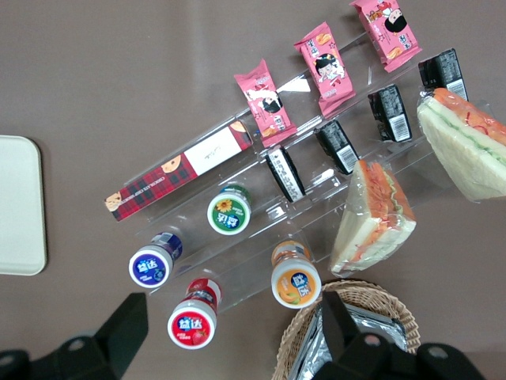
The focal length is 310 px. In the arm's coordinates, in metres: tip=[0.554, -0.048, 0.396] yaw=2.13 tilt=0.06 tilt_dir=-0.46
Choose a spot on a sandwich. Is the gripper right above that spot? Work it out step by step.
Sandwich: at (378, 222)
Going straight down, the gripper lands at: (262, 186)
Gap right in the picture ≈ 0.123 m
Gap up in the picture ≈ -0.004 m
Picture right, in the arm's axes = (cos(yaw), sin(yaw)) = (cos(2.13), sin(2.13)) = (-0.531, 0.848)
Picture up, in the arm's axes = (-sin(yaw), cos(yaw)) = (-0.848, -0.531)
Move = gap right × picture right + gap up × picture up = 0.123 × (-0.531, 0.848) + (-0.004) × (-0.848, -0.531) = (-0.062, 0.106) m
Goal = tip + move = (0.554, -0.048) + (-0.062, 0.106) = (0.492, 0.058) m
Distance to move = √((-0.062)² + 0.106²) = 0.123 m
Lined up (within 0.02 m)? 0.123 ≥ 0.02, so no
